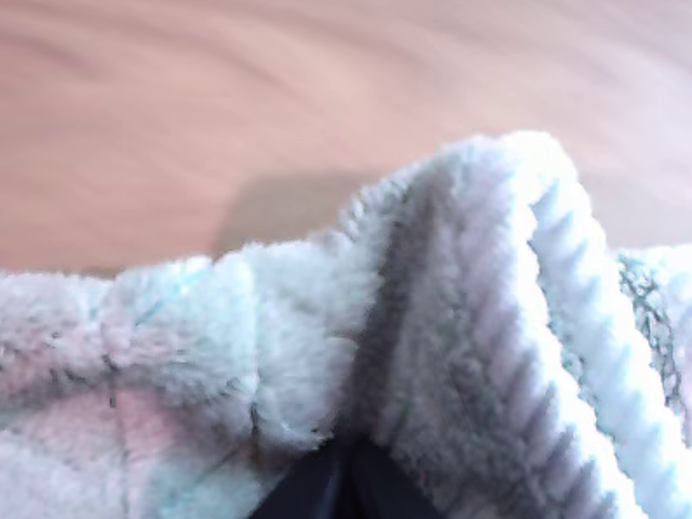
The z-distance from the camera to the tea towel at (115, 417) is 109 mm.
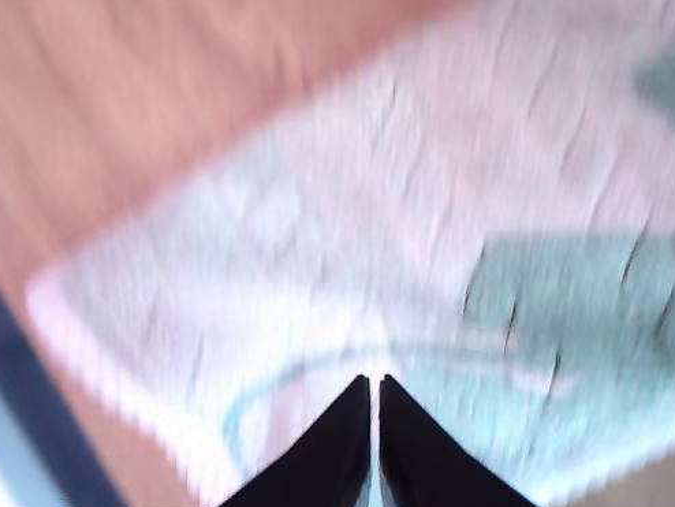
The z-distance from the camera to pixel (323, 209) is 181 mm.
